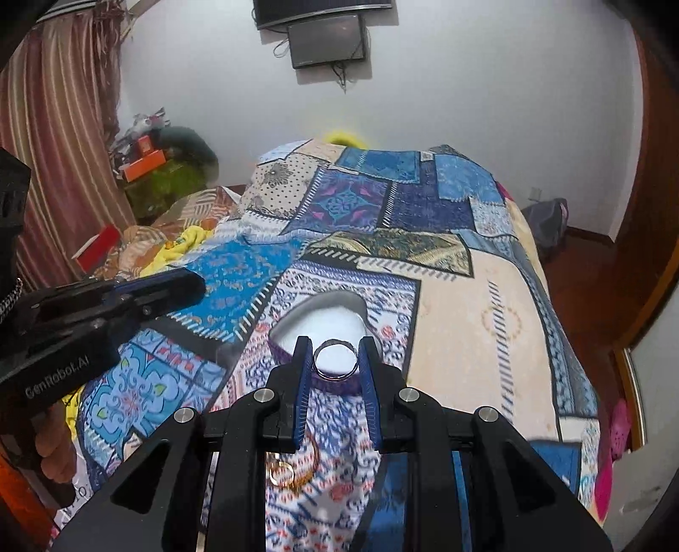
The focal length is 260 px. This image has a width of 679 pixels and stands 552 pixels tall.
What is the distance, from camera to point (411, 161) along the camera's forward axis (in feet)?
2.37

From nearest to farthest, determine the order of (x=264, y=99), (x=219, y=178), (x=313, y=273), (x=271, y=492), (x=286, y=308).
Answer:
(x=271, y=492) < (x=286, y=308) < (x=313, y=273) < (x=264, y=99) < (x=219, y=178)

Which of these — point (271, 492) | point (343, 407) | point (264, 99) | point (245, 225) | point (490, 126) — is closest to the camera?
point (271, 492)

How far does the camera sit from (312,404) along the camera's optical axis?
0.20 m

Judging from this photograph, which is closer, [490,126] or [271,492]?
[271,492]

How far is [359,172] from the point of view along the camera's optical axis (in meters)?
0.69

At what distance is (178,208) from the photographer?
1093 millimetres

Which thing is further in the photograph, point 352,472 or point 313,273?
point 313,273

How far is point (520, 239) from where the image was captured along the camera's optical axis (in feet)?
1.61

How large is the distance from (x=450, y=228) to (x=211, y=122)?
5.475 feet

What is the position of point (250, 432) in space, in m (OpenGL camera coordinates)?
(-0.022, -0.041, -0.061)

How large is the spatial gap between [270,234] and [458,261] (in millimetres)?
377

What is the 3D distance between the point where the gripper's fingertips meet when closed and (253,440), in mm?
74

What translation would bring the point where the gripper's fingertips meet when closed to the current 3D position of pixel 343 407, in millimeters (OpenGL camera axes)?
(9, -68, -70)

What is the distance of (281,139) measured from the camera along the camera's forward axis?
1.41 meters

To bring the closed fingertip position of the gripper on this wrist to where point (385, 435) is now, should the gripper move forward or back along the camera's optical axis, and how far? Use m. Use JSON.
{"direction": "back", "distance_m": 0.064}

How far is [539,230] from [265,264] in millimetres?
1347

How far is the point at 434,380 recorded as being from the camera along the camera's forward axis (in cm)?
21.3

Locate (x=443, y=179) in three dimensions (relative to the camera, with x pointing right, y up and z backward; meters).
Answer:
(0.307, 0.277, -0.631)

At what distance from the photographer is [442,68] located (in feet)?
2.98

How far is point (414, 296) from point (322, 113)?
53.56 inches

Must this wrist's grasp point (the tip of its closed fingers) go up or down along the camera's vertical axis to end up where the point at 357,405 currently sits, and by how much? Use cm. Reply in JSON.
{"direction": "down", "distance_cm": 6.7}

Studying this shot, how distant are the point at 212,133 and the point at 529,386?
194.6cm

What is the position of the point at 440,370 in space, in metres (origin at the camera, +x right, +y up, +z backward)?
(0.103, -0.083, -0.221)

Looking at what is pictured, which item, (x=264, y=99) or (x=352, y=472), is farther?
(x=264, y=99)

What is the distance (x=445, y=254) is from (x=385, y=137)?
3.930 feet

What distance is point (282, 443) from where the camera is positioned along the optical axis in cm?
6.5
